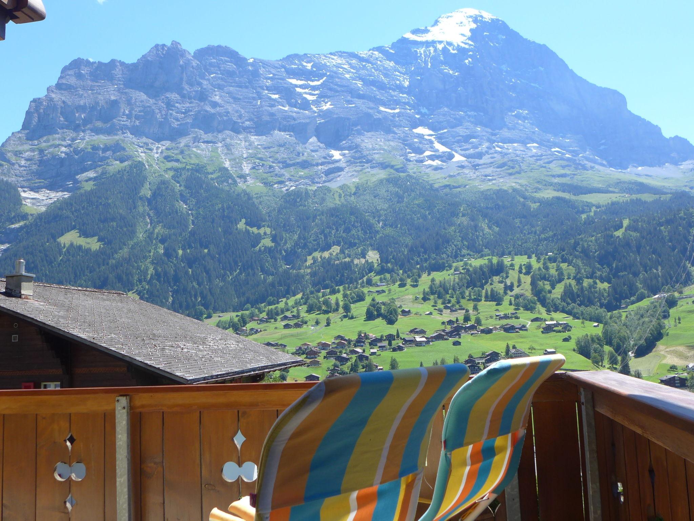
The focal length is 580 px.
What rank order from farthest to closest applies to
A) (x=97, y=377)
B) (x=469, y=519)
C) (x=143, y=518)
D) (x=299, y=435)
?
(x=97, y=377) > (x=143, y=518) > (x=469, y=519) > (x=299, y=435)

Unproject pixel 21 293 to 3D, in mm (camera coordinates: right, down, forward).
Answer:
(-7281, 731, 12961)

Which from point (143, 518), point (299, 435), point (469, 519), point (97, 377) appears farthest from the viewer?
point (97, 377)

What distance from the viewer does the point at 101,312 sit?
1450cm

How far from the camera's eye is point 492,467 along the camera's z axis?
204cm

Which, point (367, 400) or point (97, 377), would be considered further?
point (97, 377)

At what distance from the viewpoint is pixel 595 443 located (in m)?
2.50

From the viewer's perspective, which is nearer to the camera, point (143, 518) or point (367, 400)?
point (367, 400)

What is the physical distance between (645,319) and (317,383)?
2998 inches

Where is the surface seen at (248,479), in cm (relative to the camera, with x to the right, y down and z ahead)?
(-39, 87, 230)

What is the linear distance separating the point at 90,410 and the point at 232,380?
41.3 feet

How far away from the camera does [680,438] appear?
154 centimetres

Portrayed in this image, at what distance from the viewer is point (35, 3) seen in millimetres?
2752

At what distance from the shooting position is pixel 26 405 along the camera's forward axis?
2.44 m

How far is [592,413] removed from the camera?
2.50 meters

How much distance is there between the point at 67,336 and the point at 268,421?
1057 cm

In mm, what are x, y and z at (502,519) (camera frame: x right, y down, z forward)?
(674, 1122, 2518)

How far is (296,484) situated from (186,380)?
1018 cm

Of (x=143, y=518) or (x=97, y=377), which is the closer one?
(x=143, y=518)

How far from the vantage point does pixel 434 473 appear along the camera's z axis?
242 cm

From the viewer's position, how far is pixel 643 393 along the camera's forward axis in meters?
1.88

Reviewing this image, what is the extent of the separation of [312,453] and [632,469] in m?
1.52

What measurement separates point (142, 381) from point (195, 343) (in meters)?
3.23
